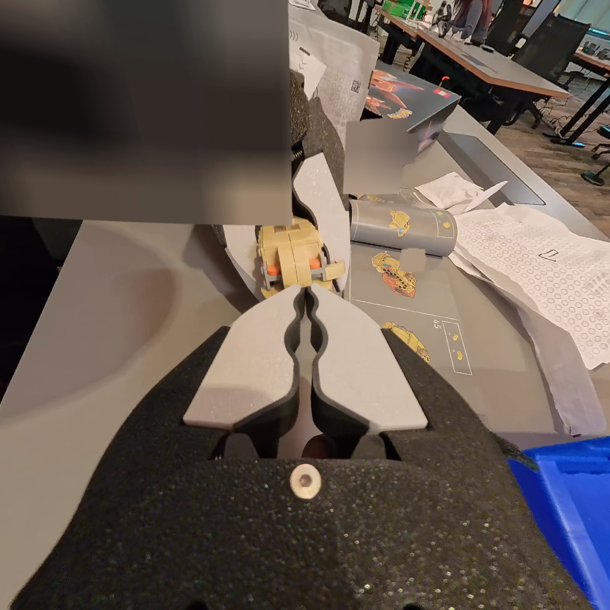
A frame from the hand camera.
Query: Determine whether the spot at pixel (430, 530) is positioned farther from the camera than the spot at pixel (285, 323). Return a boolean.
Result: False
Query: The spot at pixel (430, 530) and the spot at pixel (111, 247): distance? No need to be exact. Spell it out.
Result: Thirty centimetres
Query: Estimate the depth separation of the spot at pixel (129, 409) relative to the spot at pixel (346, 312). No need to be exact. Spell it out.
Result: Seven centimetres
Query: If you stretched a string from the spot at pixel (230, 337) straight to the spot at pixel (285, 323), how long would it be? No need to be exact. Spell it out.
Result: Two centimetres
Query: closer one? the spot at pixel (457, 23) / the spot at pixel (230, 337)
Result: The spot at pixel (230, 337)
Query: What's the z-distance of the spot at pixel (111, 247) from the camera? No need to be exact. Spell it out.
Result: Twenty-five centimetres
Query: Quick check: how far is the spot at pixel (346, 312) from the spot at pixel (457, 23)? No need to be exact. Spell it out.
Result: Three hundred eighty-eight centimetres
